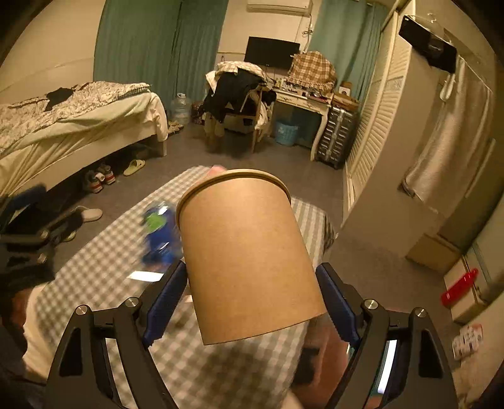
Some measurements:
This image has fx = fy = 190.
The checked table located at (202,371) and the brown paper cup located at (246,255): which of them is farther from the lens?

The checked table.

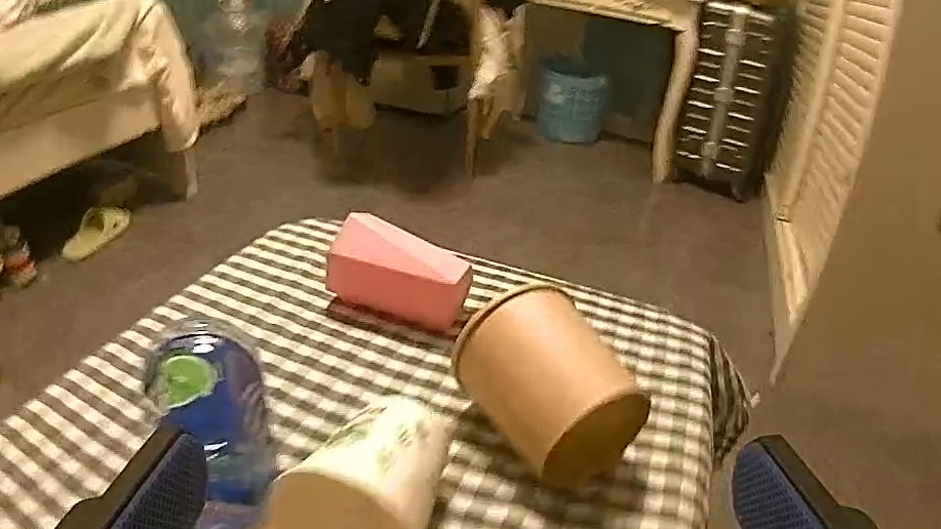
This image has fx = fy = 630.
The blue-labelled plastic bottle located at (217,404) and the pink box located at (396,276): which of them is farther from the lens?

The pink box.

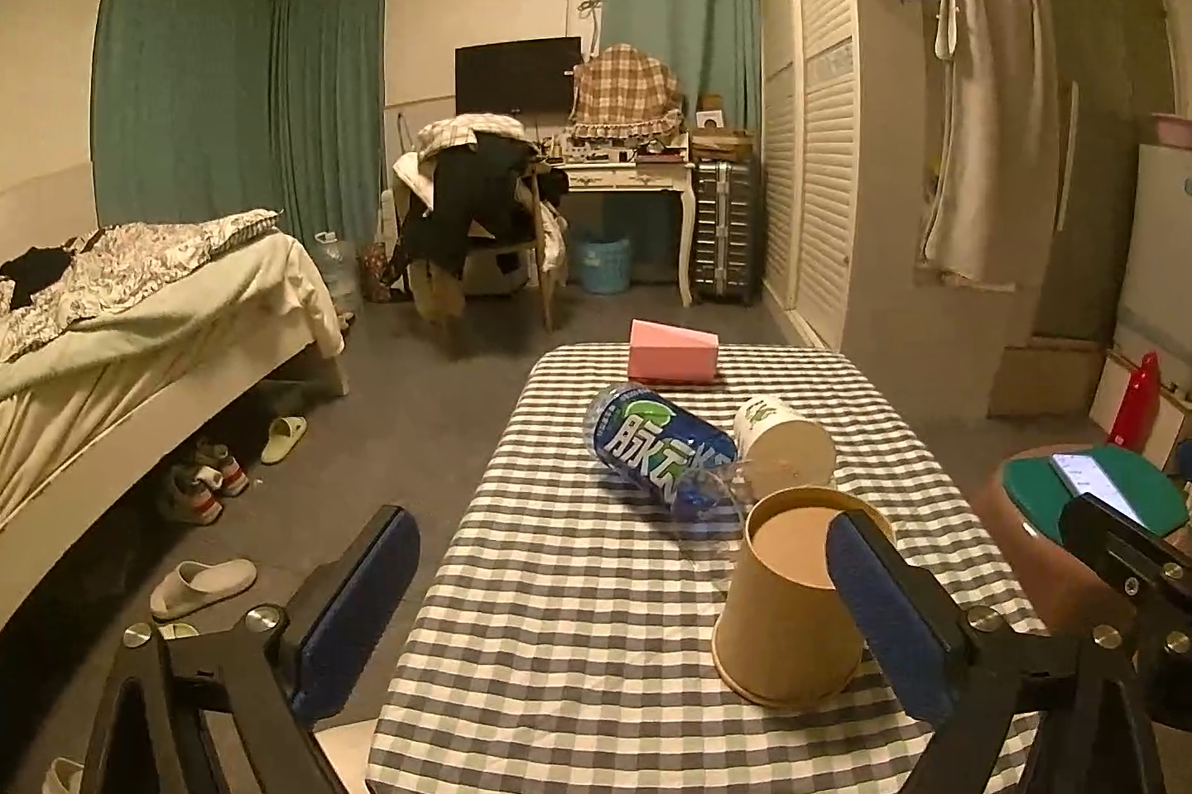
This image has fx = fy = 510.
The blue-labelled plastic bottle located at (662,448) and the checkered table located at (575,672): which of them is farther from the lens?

The blue-labelled plastic bottle.

